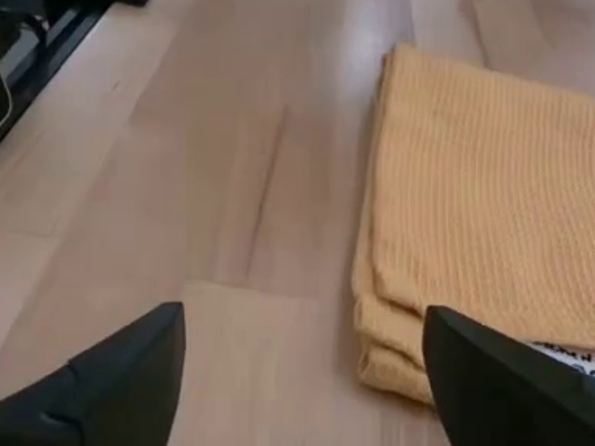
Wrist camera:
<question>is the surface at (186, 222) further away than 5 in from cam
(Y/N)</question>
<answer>Y</answer>
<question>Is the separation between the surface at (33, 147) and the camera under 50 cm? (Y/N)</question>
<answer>Y</answer>
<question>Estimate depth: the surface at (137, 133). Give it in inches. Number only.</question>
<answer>8.5</answer>
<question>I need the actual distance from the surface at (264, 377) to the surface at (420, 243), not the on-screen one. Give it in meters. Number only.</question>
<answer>0.085</answer>
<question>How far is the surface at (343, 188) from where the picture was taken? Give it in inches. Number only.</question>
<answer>8.5</answer>
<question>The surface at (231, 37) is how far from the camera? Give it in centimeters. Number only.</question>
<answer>28.3</answer>
